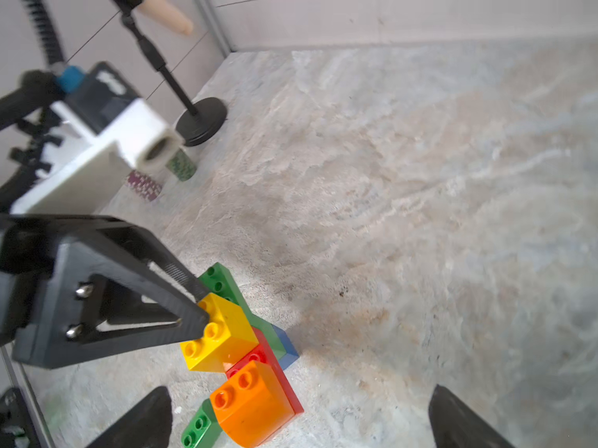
### Is the orange brick at 254,402 positioned less than 3.3 cm from the arm's fingertips? Return a boolean.
false

### Give the horizontal offset in the image from the fingertips to the loose small green lego brick at 199,430.
9.3 cm to the left

### Would a 4 cm advance of the TCP along its approach vector fall short of the loose small green lego brick at 199,430? Return a boolean.
true

